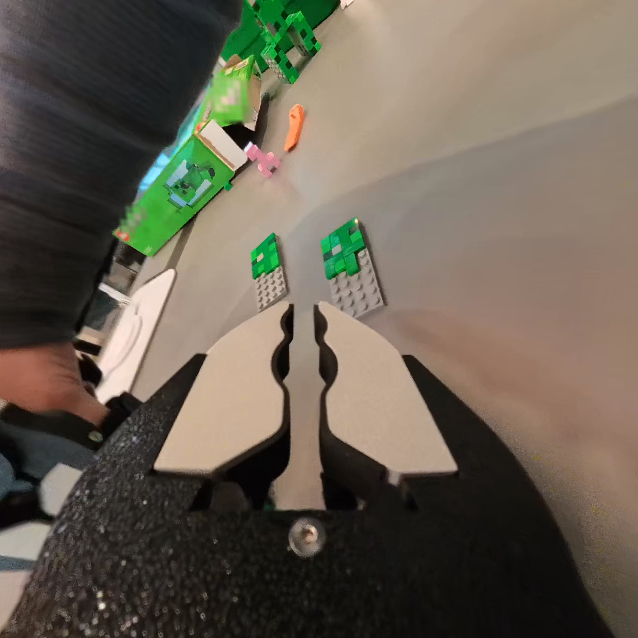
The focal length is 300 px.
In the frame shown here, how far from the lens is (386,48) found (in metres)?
0.318

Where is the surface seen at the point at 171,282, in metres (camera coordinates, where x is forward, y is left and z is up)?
(0.428, 0.215, 0.052)

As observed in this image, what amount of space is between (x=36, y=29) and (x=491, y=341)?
23.2cm

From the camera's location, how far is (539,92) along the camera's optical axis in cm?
17.4

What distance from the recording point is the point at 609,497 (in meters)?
0.093

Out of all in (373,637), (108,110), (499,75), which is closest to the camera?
(373,637)

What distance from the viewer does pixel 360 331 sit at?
0.108 metres

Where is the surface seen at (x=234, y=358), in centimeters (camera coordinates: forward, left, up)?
(9.2, 2.6, -1.3)

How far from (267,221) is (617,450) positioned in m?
0.305

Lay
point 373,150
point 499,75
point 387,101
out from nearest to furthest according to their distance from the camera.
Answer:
point 499,75
point 373,150
point 387,101

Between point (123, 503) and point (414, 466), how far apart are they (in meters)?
0.058

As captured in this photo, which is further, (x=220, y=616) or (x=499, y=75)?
(x=499, y=75)

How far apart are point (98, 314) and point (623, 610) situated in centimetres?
431.1

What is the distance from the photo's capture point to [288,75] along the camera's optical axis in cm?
46.7

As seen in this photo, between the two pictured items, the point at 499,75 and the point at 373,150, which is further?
the point at 373,150

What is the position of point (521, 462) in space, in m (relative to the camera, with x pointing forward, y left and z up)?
(0.109, -0.071, -0.051)

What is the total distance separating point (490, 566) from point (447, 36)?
1.143 feet

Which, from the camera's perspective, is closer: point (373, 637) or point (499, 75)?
point (373, 637)

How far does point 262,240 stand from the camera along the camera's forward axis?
12.22 inches

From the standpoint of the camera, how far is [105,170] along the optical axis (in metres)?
0.154

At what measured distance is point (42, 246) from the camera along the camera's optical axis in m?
0.146

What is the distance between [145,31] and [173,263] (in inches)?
14.96

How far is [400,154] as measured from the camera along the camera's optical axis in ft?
0.748
